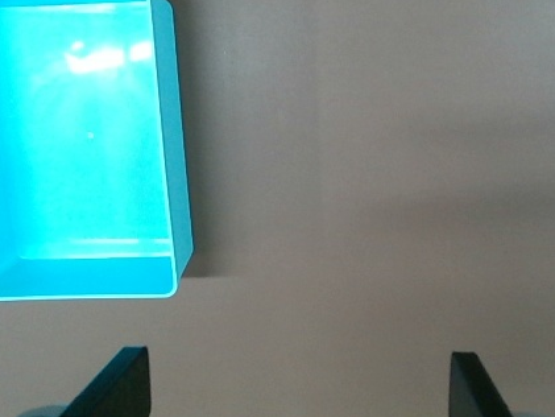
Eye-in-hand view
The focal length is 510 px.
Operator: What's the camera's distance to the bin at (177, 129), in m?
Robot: 0.582 metres, roughly.
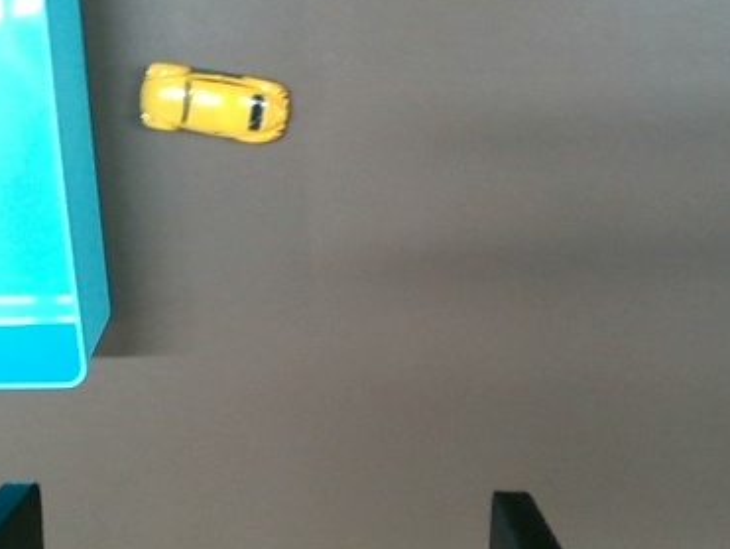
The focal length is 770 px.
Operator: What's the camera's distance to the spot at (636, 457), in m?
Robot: 0.659 metres, roughly.
